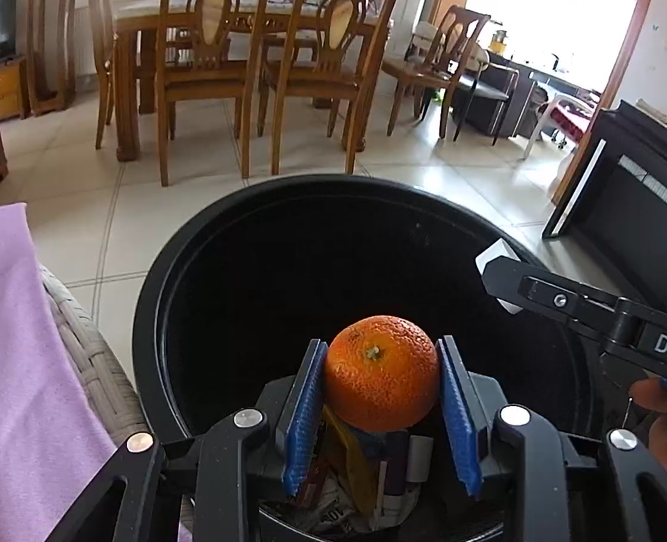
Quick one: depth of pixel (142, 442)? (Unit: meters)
0.074 m.
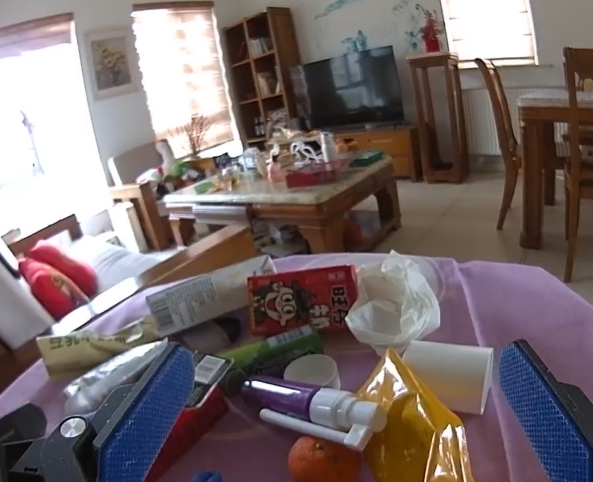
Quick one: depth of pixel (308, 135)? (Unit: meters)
2.462 m.
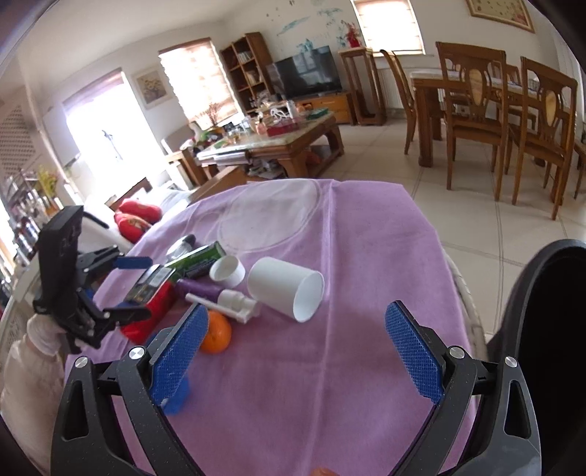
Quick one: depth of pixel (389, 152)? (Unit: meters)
1.984 m.
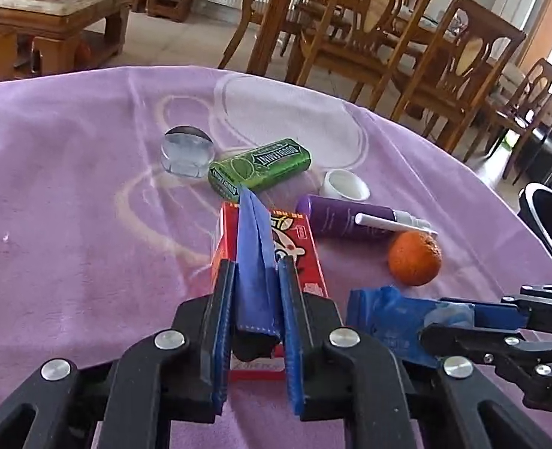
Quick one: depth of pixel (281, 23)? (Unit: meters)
1.847 m.
